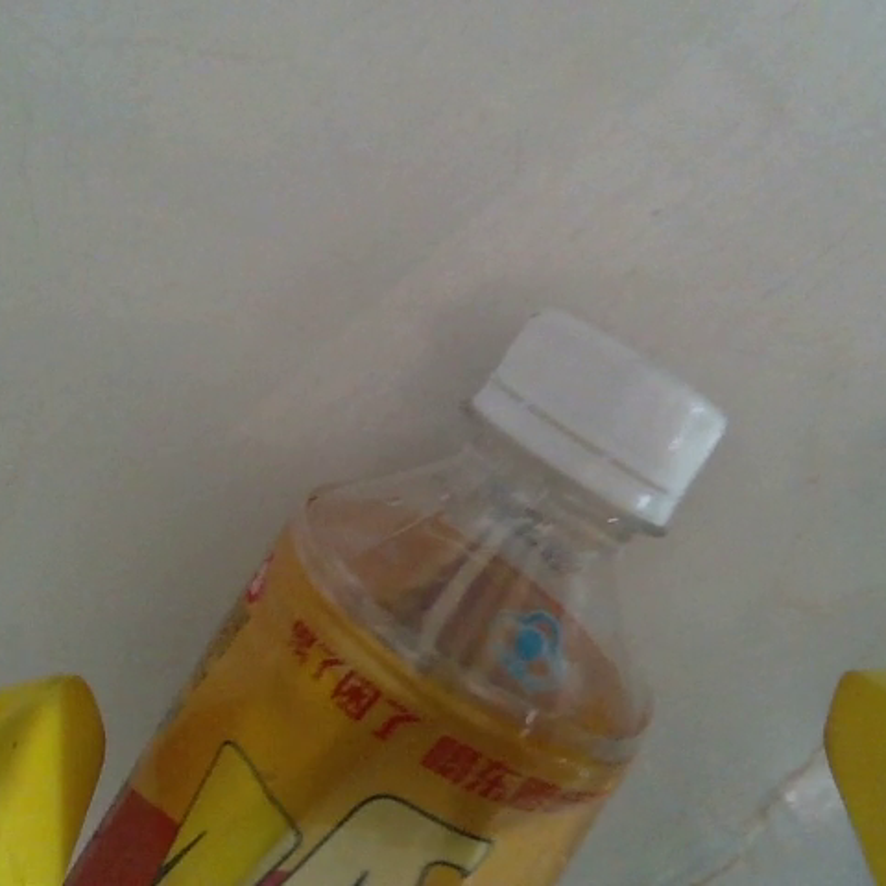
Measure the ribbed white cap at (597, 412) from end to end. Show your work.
True span ≈ 3.0 cm
Endpoints: (508, 353), (694, 476)
Span in the image = √((694 - 508)² + (476 - 353)²) = 223 px
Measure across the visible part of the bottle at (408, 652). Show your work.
True span ≈ 5.2 cm
Endpoints: (264, 564), (617, 780)
Span in the image = √((617 - 264)² + (780 - 564)²) = 414 px
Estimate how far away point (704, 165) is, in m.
0.121
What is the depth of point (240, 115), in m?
0.126
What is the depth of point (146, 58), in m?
0.125
